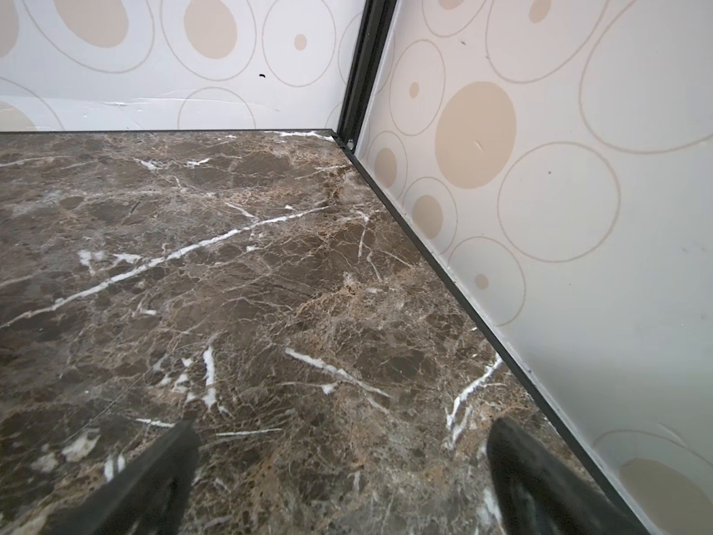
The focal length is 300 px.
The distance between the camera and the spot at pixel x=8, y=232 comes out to 22.0 cm.
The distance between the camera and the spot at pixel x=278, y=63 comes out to 40.1 cm.
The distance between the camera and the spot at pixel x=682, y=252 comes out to 22.1 cm.
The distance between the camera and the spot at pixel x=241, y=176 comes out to 33.8 cm.
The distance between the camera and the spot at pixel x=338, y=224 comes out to 33.1 cm.
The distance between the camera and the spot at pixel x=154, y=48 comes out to 32.9 cm.
